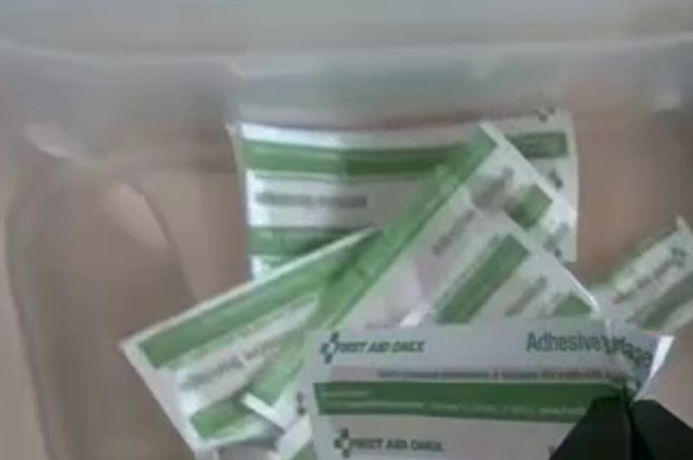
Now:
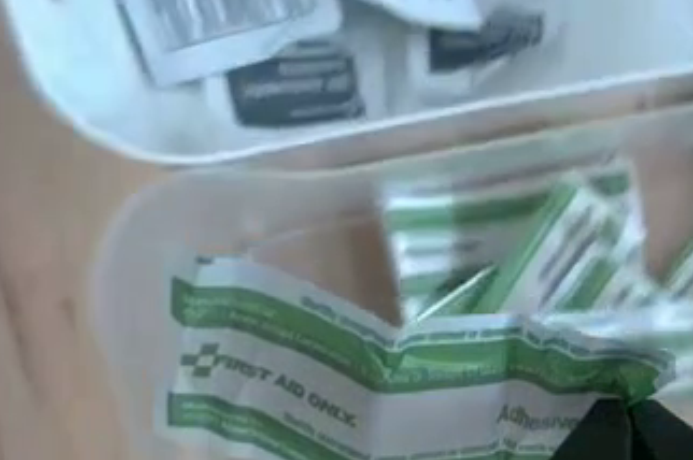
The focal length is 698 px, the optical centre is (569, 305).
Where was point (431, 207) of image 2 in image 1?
[302, 146]
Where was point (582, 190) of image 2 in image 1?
[502, 146]
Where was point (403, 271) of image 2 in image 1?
[255, 220]
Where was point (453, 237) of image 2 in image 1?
[327, 188]
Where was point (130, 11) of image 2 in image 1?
out of view
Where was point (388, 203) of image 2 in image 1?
[245, 130]
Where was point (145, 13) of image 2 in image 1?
out of view
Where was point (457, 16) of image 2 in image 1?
out of view
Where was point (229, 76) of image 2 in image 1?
out of view
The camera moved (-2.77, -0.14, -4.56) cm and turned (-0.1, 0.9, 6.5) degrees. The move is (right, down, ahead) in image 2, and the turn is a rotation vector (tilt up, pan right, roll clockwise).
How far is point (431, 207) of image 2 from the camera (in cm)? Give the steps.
In image 1: (302, 146)
Lens distortion: small
With the camera's turn undone = (302, 146) rotated by (0.1, -0.9, -6.5) degrees = (273, 176)
Parallax in x = 273 - 431 = -158 px
Pixels from centre = 273 - 569 = -296 px
Depth = (focal length × move right - pixels from centre × move ahead) / parallax = (698 × (-2.77) - (-296) × (-4.56)) / (-158) = (-1933.46 - 1349.76) / (-158) = -3283.22 / (-158) = 20.8 cm
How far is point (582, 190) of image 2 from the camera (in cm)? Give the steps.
In image 1: (502, 146)
Lens distortion: small
With the camera's turn undone = (502, 146) rotated by (0.1, -0.9, -6.5) degrees = (473, 154)
Parallax in x = 473 - 582 = -109 px
Pixels from centre = 473 - 569 = -96 px
Depth = (focal length × move right - pixels from centre × move ahead) / parallax = (698 × (-2.77) - (-96) × (-4.56)) / (-109) = (-1933.46 - 437.76) / (-109) = -2371.22 / (-109) = 21.8 cm
